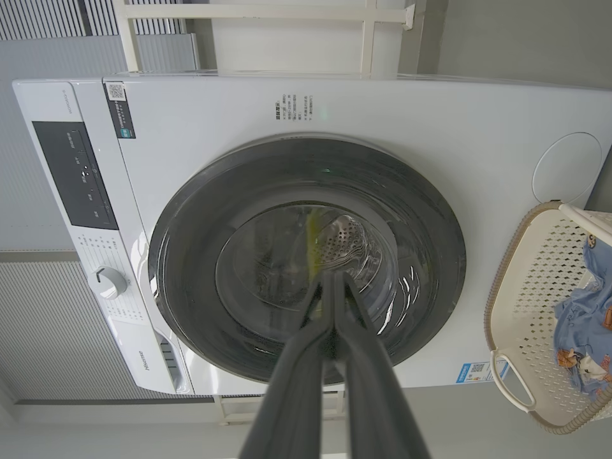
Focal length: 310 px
Prompt: What is the direct line distance between pixel column 591, row 70 and pixel column 410, row 156 (cm)? Number only.
Response: 35.2

Prompt: Distance from camera to pixel column 495, row 294 minus distance to pixel column 197, row 258: what is it (cm)? Number only.
Response: 6.8

Prompt: From this vantage point, how far off is pixel column 359, row 117 (cm)? Number only.
Response: 38.6

Prompt: Estimate, in the real 3D scene, the distance from pixel column 197, row 258 to pixel column 572, row 227. In cm, please. Number only.
Response: 53.8

Prompt: How far is pixel column 410, row 156 from where the picture was taken (cm)? Number only.
Response: 41.0

